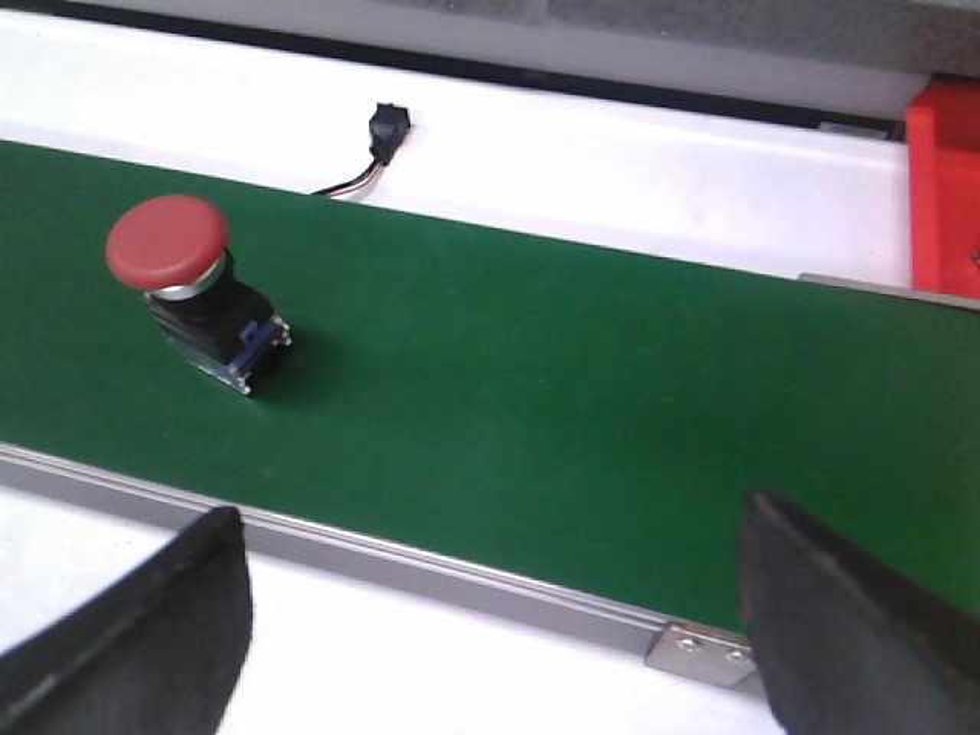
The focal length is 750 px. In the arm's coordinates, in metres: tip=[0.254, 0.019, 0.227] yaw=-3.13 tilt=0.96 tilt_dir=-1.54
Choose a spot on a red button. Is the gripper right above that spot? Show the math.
Red button: at (164, 244)
Going straight down, the gripper lands at: (518, 715)
Error right in the picture ≈ -0.103 m
Error up in the picture ≈ 0.120 m
Picture right, in the arm's axes = (cos(yaw), sin(yaw)) = (cos(-3.13), sin(-3.13)) = (-1.000, -0.012)
Picture up, in the arm's axes = (-sin(yaw), cos(yaw)) = (0.012, -1.000)
Move = error right × picture right + error up × picture up = -0.103 × (-1.000, -0.012) + 0.120 × (0.012, -1.000) = (0.104, -0.119) m
New position = tip + move = (0.254, 0.019) + (0.104, -0.119) = (0.358, -0.100) m
Distance to move = √(0.104² + (-0.119)²) = 0.158 m
Lined up (within 0.02 m)? 0.158 ≥ 0.02, so no
